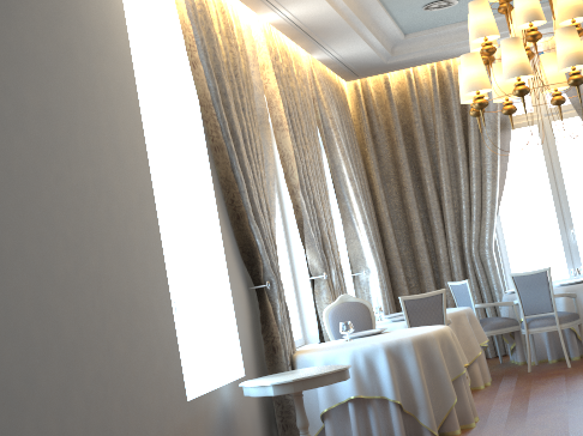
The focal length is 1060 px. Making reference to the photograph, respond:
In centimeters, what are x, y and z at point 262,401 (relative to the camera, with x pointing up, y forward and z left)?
(-150, 884, 24)

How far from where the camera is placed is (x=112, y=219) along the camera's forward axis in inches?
256

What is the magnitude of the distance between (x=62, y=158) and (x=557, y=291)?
8.02 meters

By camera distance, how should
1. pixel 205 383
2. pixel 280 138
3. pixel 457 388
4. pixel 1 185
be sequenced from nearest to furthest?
pixel 1 185 < pixel 205 383 < pixel 457 388 < pixel 280 138

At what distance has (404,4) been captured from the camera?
474 inches

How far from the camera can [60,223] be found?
5.79 metres

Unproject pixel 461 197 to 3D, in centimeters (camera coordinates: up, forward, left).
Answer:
(29, 1442, -229)

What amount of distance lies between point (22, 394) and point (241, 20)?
6018 millimetres

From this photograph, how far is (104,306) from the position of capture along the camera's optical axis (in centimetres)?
617

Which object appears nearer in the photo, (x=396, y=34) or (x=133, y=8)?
(x=133, y=8)

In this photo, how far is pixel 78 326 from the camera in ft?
19.0

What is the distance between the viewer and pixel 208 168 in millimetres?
8628

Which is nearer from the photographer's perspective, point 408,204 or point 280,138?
point 280,138

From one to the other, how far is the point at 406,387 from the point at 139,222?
2887 mm

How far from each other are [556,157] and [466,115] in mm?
1344

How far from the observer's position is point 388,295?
45.5ft

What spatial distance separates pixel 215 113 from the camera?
28.2ft

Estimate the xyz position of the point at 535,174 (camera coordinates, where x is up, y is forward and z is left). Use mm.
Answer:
(867, 20942, -4788)

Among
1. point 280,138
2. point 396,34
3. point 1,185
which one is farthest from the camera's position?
point 396,34

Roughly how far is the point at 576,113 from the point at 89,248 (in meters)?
9.96

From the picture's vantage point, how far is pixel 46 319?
5444 mm

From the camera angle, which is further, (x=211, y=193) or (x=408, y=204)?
(x=408, y=204)

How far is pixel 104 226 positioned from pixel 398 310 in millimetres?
8648
